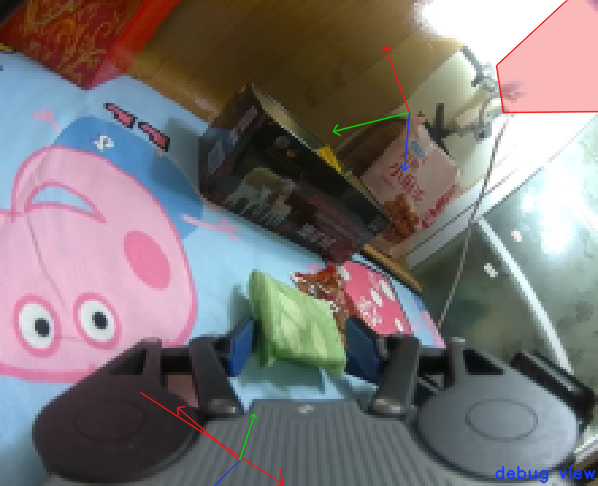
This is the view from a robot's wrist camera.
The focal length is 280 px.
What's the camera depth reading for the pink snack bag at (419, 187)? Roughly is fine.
~0.47 m.
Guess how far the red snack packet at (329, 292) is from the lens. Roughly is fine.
~0.25 m.
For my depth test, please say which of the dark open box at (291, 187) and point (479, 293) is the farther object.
Point (479, 293).
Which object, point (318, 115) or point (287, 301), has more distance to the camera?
Point (318, 115).
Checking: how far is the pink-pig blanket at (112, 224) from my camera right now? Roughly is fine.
~0.13 m.
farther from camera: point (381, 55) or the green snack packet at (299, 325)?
Point (381, 55).
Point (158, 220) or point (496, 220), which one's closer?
Point (158, 220).
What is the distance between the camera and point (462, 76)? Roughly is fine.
~0.39 m.
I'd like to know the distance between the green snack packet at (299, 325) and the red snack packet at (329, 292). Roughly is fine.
~0.10 m.
